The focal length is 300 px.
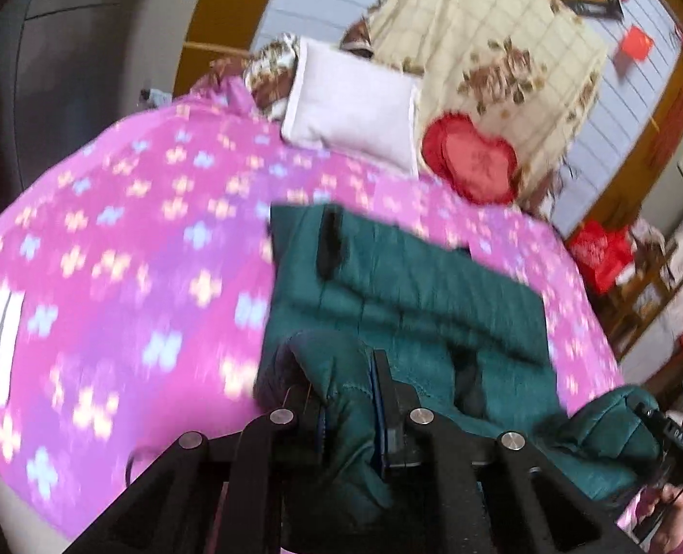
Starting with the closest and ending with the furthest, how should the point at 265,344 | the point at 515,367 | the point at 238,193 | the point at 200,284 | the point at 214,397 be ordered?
1. the point at 214,397
2. the point at 265,344
3. the point at 200,284
4. the point at 515,367
5. the point at 238,193

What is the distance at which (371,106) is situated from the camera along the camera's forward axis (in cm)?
71.5

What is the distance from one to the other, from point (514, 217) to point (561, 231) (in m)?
0.565

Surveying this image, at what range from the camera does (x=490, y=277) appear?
0.424m

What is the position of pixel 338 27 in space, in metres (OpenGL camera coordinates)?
(-0.024, 0.934, -0.823)

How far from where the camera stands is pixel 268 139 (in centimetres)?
63.1

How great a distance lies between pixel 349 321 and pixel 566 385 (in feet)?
1.507

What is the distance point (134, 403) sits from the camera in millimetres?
192

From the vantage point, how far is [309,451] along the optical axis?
2.75 inches

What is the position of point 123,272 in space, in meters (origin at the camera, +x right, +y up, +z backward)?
(-0.246, 0.007, -0.270)

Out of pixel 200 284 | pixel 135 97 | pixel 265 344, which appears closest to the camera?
pixel 265 344

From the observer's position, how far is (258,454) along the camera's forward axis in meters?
0.062

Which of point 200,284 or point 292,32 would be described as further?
point 292,32

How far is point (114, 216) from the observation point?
31.3cm

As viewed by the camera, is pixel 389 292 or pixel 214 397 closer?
pixel 214 397

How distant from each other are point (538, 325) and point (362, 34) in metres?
0.912

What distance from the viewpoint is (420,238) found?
15.63 inches

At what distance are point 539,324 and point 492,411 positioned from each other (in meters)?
0.204

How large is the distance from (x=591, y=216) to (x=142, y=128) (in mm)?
1822

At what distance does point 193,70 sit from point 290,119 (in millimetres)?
744

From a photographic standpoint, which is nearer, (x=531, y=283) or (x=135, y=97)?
(x=531, y=283)

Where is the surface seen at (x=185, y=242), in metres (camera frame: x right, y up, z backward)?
(-0.196, 0.044, -0.335)

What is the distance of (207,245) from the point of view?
34.6 cm
